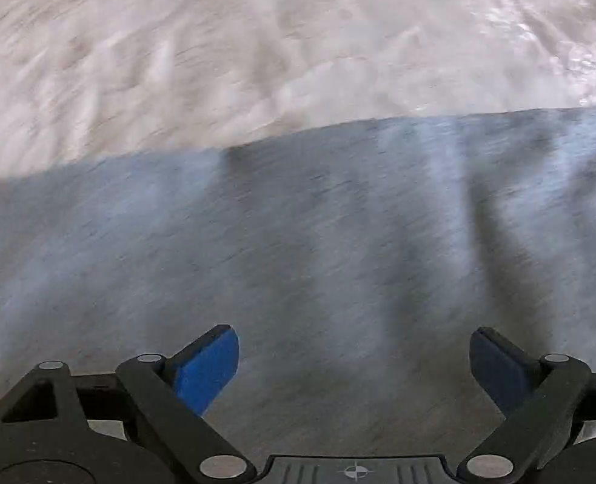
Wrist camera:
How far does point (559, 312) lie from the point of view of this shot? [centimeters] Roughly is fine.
It's roughly 17 cm from the lens.
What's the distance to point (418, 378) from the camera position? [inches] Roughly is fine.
I'd estimate 7 in.
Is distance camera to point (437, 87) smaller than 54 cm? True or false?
True.
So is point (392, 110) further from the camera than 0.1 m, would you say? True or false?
True.
